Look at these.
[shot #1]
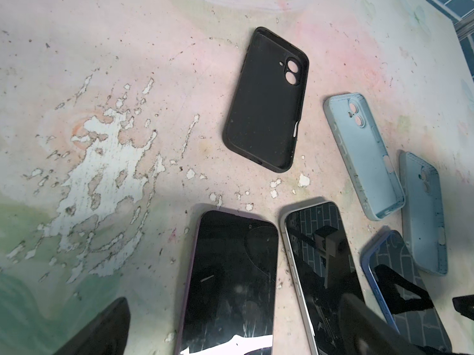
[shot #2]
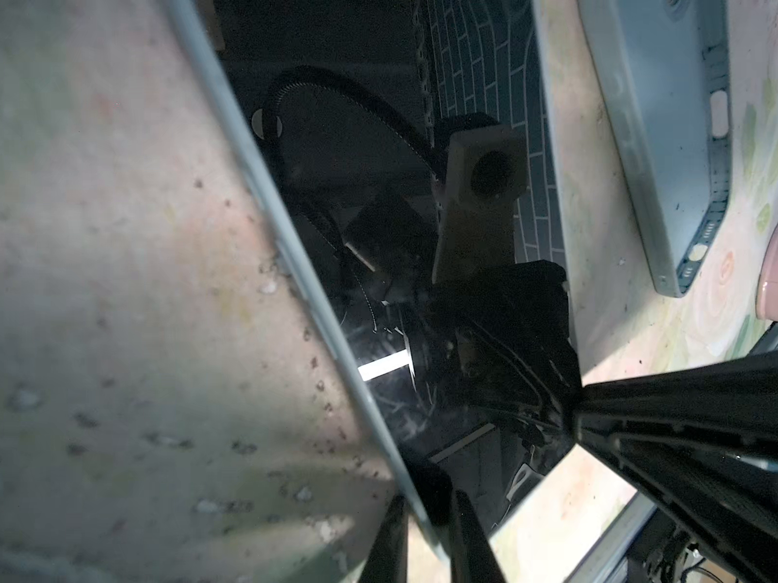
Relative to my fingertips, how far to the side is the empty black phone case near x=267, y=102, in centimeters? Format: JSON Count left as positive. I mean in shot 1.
{"left_cm": -3.8}
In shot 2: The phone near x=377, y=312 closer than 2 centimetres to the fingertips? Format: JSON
{"answer": false}
